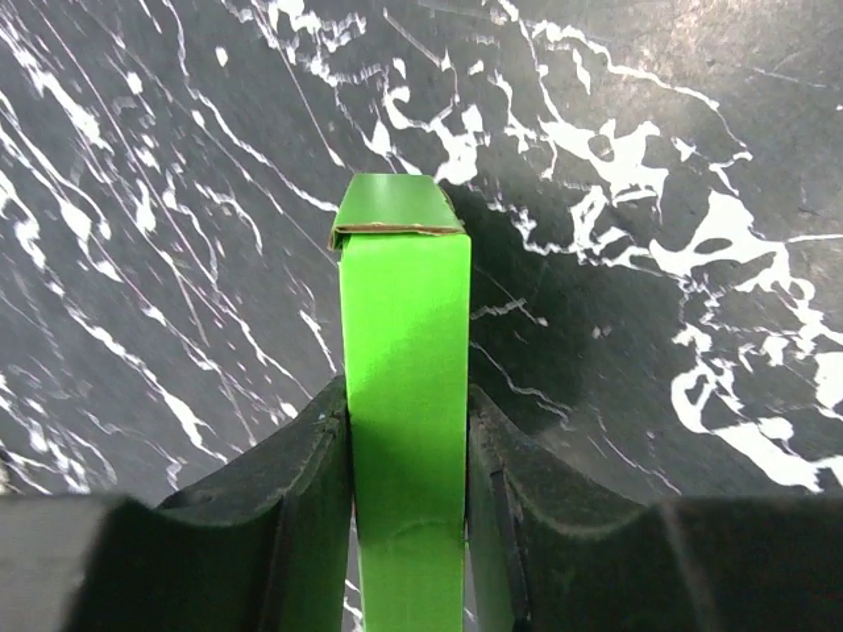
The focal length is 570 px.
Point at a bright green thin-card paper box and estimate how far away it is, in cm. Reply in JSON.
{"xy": [399, 237], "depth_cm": 10.6}
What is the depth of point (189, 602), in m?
0.042
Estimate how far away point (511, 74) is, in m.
0.173
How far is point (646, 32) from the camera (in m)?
0.155
